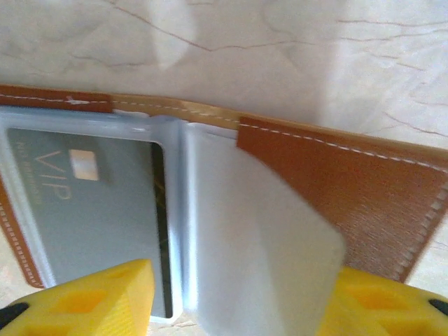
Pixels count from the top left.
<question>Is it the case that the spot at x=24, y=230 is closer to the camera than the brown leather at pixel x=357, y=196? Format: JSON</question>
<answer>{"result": false}</answer>
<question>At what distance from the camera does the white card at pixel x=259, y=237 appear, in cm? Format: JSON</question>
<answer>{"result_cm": 9.6}</answer>
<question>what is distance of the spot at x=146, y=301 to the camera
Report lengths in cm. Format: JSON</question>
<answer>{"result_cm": 8.5}</answer>
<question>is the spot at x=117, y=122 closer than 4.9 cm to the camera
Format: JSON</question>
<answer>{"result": false}</answer>
